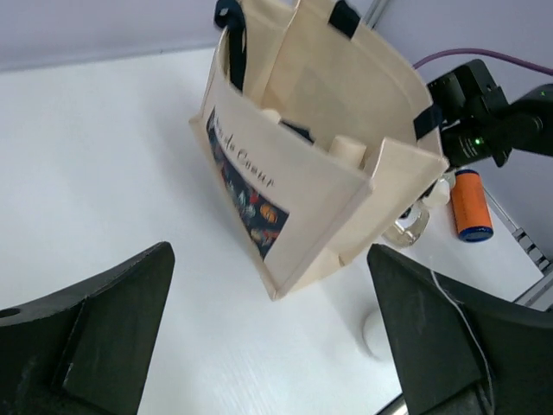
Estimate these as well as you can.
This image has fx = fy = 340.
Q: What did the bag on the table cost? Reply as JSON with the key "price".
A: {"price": "can't tell from the photo"}
Q: dist the orange dark-capped bottle seen at column 471, row 205 to the bag seen at column 346, row 104? (in centimeters) Format: JSON
A: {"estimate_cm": 33.0}
Q: I need the actual distance from the surface at column 177, row 124 to the surface at column 505, row 22, not the on-screen one. (in centimeters) Format: JSON
A: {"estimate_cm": 66.4}
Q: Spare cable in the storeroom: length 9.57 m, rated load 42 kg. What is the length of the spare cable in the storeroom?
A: The spare cable is 9.57 m long.
Q: What's the length of the vector from the surface at column 204, row 276 to the surface at column 54, row 24? (in centimeters) Format: JSON
A: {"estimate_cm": 46.0}
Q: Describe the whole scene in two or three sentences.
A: A cream tote with dark handles and a printed front stands on a white tabletop, with some pale items inside it. Two dark gripper fingers reach in from the bottom corners of the view. To the right are an orange cylinder with a dark end, a clear round object and some black equipment.
Q: distance camera the surface at column 410, row 215
(in centimeters) Format: JSON
A: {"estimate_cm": 58.6}
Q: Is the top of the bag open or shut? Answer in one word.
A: Open
